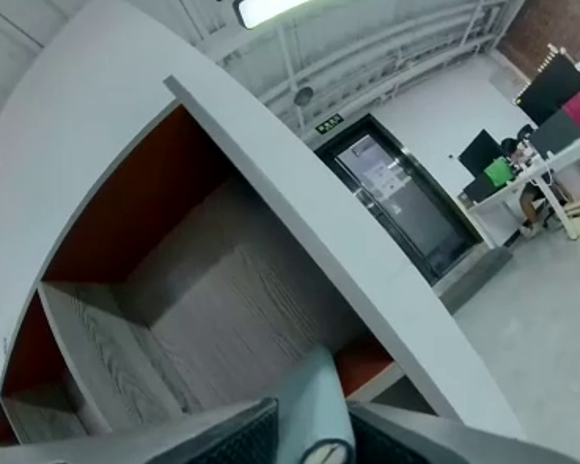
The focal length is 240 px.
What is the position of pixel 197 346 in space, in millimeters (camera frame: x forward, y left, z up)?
(277, 125, -145)

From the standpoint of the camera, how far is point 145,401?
199 millimetres

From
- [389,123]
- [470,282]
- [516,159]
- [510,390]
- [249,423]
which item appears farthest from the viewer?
[389,123]

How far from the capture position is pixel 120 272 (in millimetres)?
301

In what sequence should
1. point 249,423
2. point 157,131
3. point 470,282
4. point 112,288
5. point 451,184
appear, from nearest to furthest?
point 249,423, point 157,131, point 112,288, point 470,282, point 451,184

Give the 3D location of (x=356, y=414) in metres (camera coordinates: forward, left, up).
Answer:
(0.075, -0.026, -0.073)

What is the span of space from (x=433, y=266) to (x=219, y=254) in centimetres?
310.1

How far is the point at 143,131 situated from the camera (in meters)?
0.199

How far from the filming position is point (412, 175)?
3019 millimetres

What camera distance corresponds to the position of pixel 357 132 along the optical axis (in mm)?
3321

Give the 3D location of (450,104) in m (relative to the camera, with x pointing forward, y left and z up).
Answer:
(2.986, -2.283, 2.006)

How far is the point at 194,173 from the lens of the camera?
27.5cm

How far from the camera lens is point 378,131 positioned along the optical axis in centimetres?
321.9

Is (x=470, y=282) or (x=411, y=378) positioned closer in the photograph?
(x=411, y=378)

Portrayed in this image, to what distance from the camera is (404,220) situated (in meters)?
2.916

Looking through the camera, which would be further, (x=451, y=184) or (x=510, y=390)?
(x=451, y=184)

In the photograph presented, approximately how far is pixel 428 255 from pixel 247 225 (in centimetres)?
306.7

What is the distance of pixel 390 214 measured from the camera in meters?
2.975

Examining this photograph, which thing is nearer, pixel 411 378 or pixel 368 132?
pixel 411 378

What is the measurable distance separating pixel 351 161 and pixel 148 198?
3295 mm

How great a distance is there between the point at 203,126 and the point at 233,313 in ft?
0.678

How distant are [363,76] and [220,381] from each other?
3.466 metres

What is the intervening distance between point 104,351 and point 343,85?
326.6 centimetres
